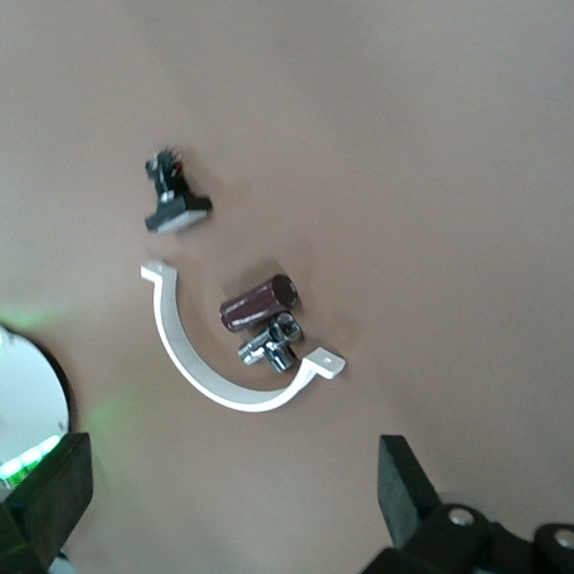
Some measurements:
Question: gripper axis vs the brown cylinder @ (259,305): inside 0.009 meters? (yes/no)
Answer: No

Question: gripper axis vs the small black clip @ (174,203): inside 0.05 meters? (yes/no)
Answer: No

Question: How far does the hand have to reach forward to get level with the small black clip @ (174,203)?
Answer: Looks like 9.4 inches.

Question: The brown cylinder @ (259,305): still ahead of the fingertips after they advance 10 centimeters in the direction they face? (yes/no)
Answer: Yes

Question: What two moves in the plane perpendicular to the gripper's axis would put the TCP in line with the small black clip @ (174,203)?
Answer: Go 2.5 inches to the left and 4.0 inches up.

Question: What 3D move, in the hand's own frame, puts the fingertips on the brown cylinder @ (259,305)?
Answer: The fingertips will meet the brown cylinder @ (259,305) after a gripper-frame move of 0.2 inches to the right, 0.8 inches up and 8.6 inches forward.

